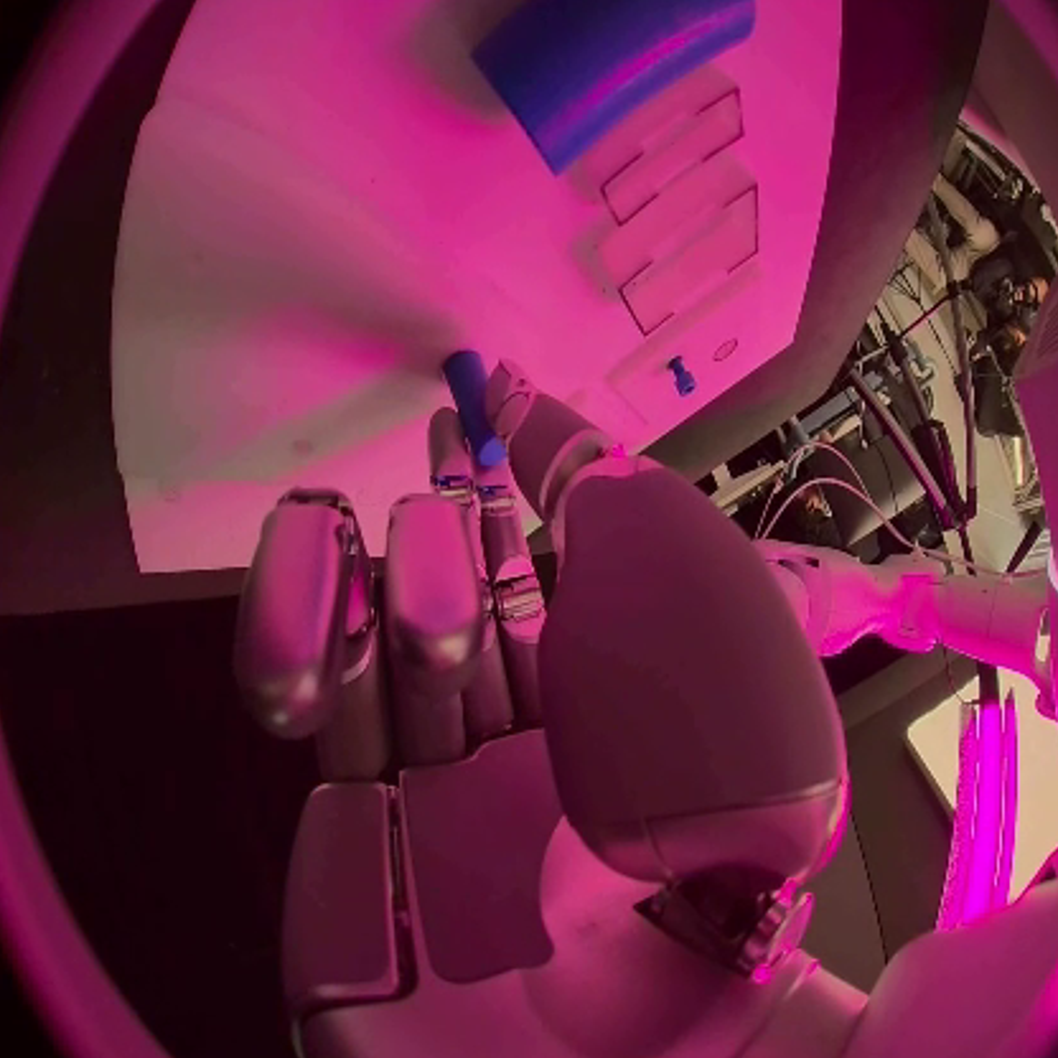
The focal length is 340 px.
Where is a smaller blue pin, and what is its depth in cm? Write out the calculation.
Location: (466, 375)
Edge pixels: (457, 351), (496, 464)
Apparent size = √((496 - 457)² + (464 - 351)²) = 120 px
Real size ≈ 4.3 cm
Depth = focal length · real size / apparent size = 340 · 4.3 / 120 = 12.2 cm
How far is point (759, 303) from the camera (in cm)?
20.6
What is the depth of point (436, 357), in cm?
13.3
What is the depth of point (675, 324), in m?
0.185
